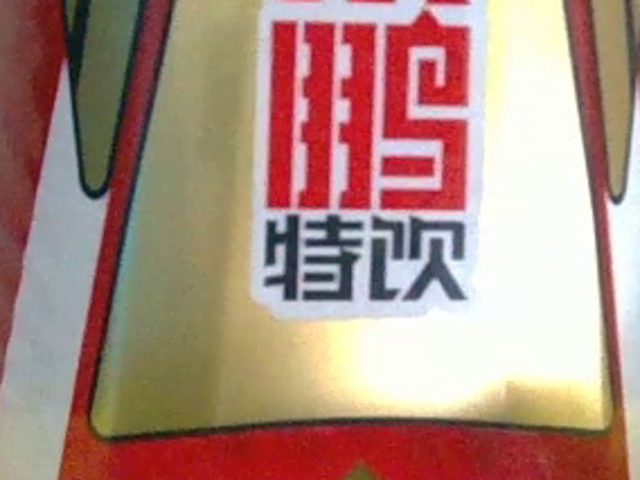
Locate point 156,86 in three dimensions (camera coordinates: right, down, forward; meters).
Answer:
(-0.012, -0.012, 0.066)

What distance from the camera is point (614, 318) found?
0.072 meters

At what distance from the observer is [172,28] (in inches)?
2.57

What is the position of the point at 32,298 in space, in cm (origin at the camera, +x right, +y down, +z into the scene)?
(-2.3, 0.4, 7.0)

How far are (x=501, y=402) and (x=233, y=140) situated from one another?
0.029 metres

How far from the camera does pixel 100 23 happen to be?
0.066 metres

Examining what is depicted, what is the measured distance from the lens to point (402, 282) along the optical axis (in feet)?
0.222

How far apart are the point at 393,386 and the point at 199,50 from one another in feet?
0.096

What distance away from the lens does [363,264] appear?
0.067m

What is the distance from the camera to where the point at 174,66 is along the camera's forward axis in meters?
0.065

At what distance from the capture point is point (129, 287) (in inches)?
2.64

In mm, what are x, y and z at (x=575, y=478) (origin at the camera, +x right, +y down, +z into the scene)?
(20, 19, 72)

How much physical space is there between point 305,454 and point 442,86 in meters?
0.029

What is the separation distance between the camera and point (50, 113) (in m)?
0.068

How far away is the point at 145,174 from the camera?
6.6 cm

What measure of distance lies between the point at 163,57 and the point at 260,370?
0.081 feet
